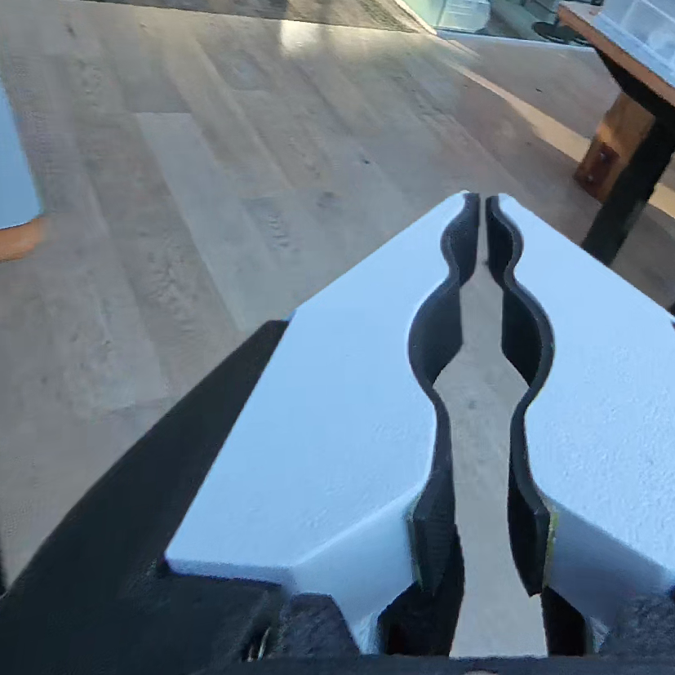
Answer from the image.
Q: Depth comparison between the point at (522,92) and the point at (314,135): which is farther?
A: point at (522,92)
Q: What's the as-the-crow-flies distance from the point at (368,329) to the point at (314,135)? (Unit: cm) Roughly is fine.
A: 222
Q: From where this photo was taken, how far away is the point at (518,431)? (Unit: cm) Roughly is fine.
A: 8
Q: Let me know the depth of the point at (368,329). (Unit: cm) Roughly is fine.
A: 10
Q: How far apart, point to point, are the point at (522,92) and the point at (518,431)? (Unit: cm) Roughly is fine.
A: 315
